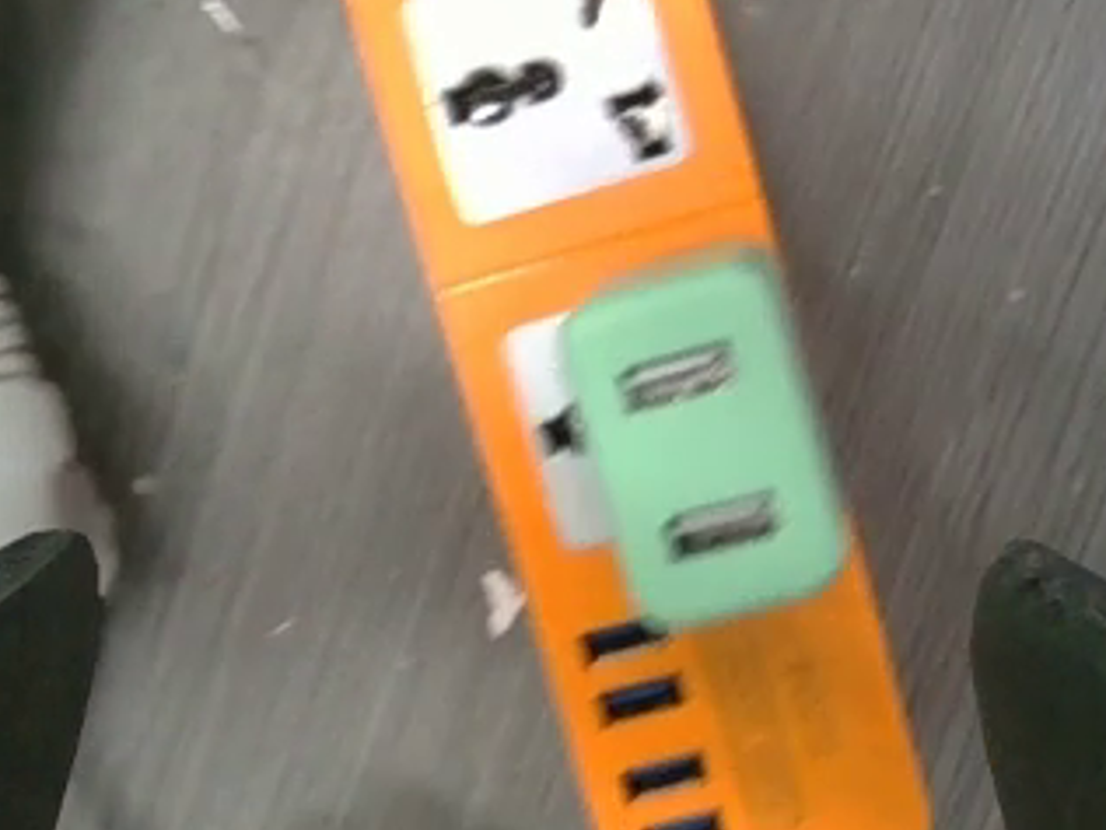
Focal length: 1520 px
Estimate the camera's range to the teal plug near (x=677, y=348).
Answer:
17 centimetres
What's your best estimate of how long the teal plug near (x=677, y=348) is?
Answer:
4 centimetres
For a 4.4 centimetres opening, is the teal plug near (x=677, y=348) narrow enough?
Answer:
yes
